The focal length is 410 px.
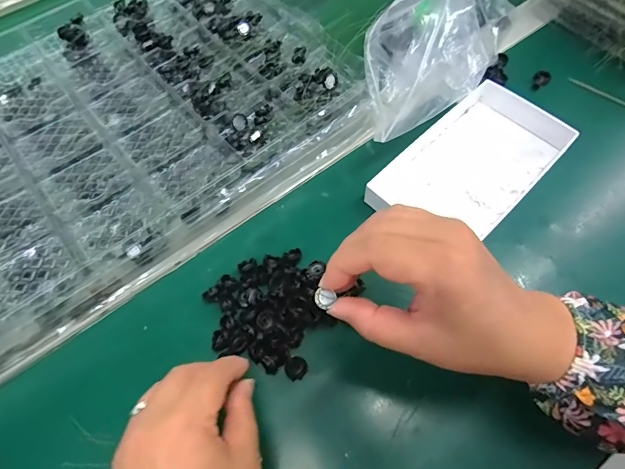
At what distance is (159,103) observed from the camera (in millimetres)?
390

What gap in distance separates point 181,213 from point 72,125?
0.498 feet

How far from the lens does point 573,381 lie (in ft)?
0.70

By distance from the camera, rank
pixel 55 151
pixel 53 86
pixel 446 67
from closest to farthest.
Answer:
pixel 446 67 → pixel 55 151 → pixel 53 86

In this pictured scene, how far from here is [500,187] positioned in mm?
366

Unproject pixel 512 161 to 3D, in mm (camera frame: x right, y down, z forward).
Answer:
(187, -68, 381)

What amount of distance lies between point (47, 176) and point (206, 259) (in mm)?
154

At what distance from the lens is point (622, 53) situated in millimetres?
424

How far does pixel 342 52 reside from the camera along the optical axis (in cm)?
38.1

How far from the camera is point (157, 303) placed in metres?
0.33

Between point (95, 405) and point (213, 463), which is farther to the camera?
point (95, 405)

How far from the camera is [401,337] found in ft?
0.69

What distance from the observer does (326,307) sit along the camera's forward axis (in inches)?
8.84

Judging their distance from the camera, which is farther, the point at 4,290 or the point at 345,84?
the point at 345,84

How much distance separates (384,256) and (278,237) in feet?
0.55

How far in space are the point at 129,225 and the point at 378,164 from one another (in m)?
0.22

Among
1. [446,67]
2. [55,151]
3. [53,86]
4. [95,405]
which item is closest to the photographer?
[95,405]

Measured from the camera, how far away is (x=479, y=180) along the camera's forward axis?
0.37 meters

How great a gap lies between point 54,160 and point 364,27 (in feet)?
0.98

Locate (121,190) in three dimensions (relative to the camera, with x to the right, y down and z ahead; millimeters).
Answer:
(-160, -37, 340)

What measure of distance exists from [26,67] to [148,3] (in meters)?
0.14

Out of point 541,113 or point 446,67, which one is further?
point 541,113

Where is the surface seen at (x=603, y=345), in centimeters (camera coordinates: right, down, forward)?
(15.5, 5.9, 21.6)
